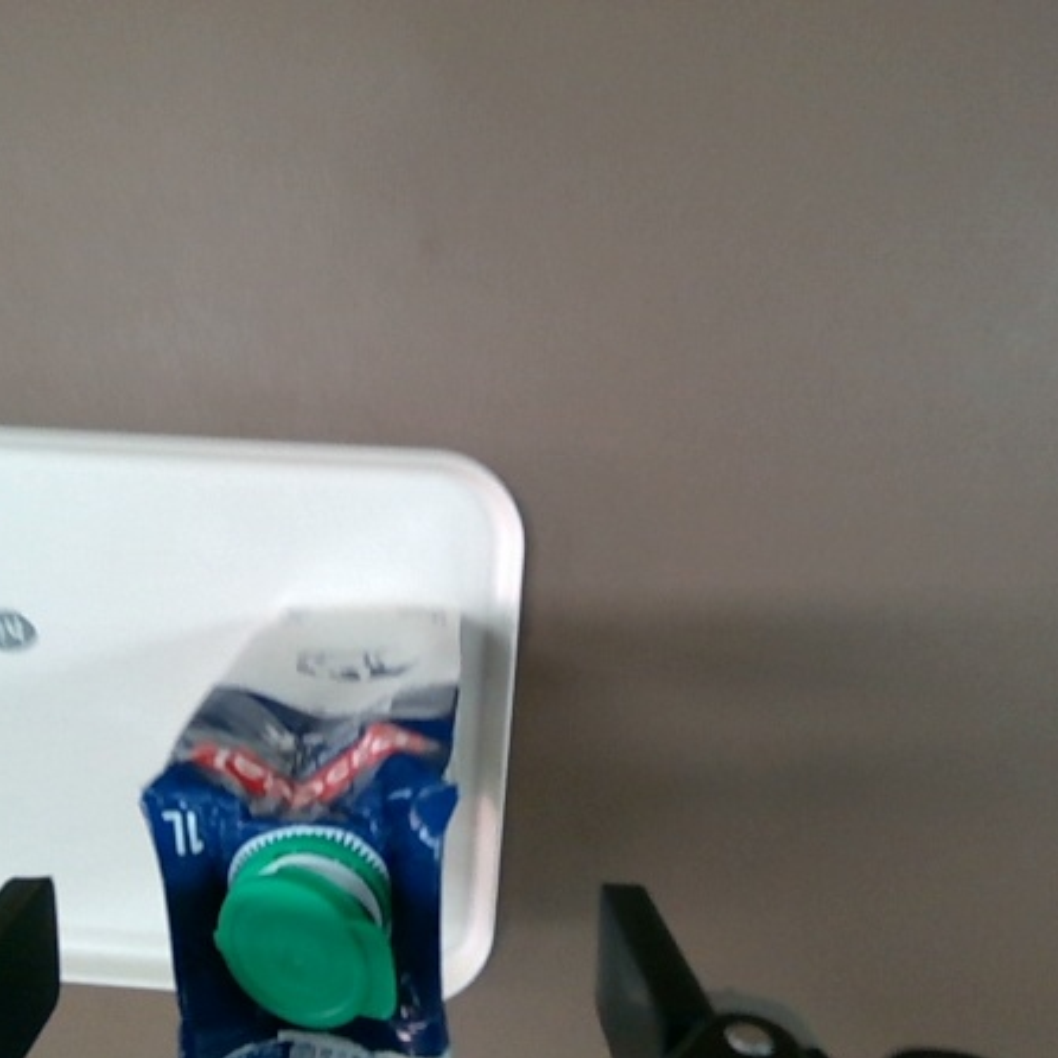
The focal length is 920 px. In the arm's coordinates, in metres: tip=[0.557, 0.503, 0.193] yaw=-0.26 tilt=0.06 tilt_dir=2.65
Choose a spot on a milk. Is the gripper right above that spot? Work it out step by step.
Milk: pixel (309, 890)
Spot straight below the gripper: (337, 903)
Offset right in the picture ~ -0.006 m
Offset up in the picture ~ 0.002 m
Picture right, in the arm's axes = (cos(yaw), sin(yaw)) = (cos(-0.26), sin(-0.26)) = (0.966, -0.257)
Picture up, in the arm's axes = (-sin(yaw), cos(yaw)) = (0.257, 0.966)
Move = offset right * picture right + offset up * picture up = -0.006 * (0.966, -0.257) + 0.002 * (0.257, 0.966) = (-0.005, 0.003) m
New position = tip + move = (0.557, 0.503) + (-0.005, 0.003) = (0.552, 0.506) m
Distance to move = sqrt((-0.005)**2 + 0.003**2) = 0.006 m
Lined up (within 0.02 m)? 0.006 < 0.02, so yes
